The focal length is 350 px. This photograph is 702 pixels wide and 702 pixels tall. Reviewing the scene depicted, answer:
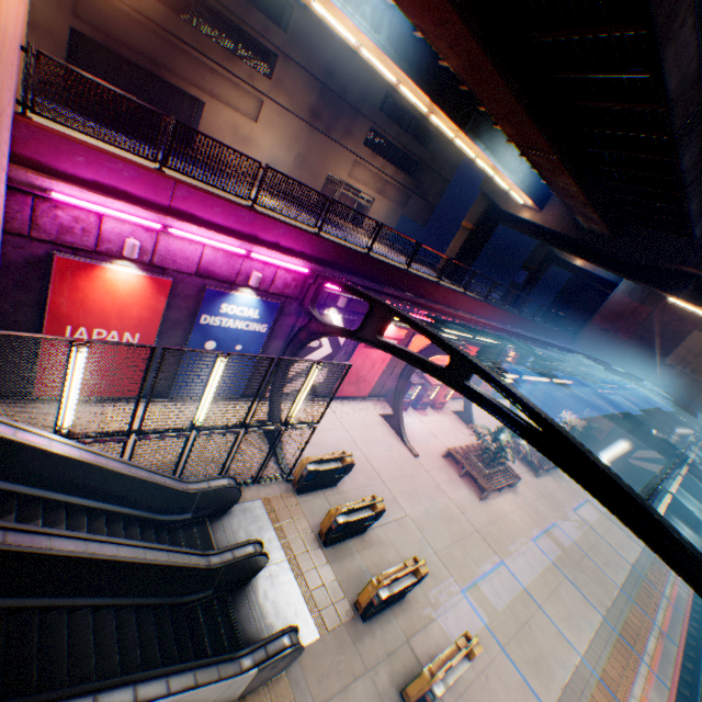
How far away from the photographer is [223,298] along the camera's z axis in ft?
36.4

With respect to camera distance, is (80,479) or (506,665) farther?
(506,665)

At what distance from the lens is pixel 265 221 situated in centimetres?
1052

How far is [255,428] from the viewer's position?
9461 mm

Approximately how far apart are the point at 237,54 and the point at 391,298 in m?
23.9

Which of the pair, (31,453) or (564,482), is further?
(564,482)

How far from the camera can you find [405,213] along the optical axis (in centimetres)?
3984

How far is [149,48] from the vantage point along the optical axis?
2189 cm

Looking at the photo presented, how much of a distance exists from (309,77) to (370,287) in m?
23.0

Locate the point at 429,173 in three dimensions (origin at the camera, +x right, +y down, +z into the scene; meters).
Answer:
(8.58, -19.38, 38.41)

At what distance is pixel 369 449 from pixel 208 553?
888 cm

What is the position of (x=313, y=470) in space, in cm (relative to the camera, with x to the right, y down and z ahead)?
(-120, 377, 1113)

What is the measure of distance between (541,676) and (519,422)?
9.09m

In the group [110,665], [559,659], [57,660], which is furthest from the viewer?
[559,659]

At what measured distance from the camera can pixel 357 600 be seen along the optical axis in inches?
366

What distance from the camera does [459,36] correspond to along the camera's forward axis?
32.9 ft

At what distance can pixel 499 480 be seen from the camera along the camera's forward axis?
17.5 meters

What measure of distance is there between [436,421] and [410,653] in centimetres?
1292

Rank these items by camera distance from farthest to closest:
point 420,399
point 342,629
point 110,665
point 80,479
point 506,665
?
point 420,399
point 506,665
point 342,629
point 80,479
point 110,665

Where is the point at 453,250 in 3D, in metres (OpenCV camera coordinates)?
(9.22, -9.02, 31.56)

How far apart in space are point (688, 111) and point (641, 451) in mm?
25478

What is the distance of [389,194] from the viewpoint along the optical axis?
1481 inches

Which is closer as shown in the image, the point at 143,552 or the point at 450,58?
the point at 143,552
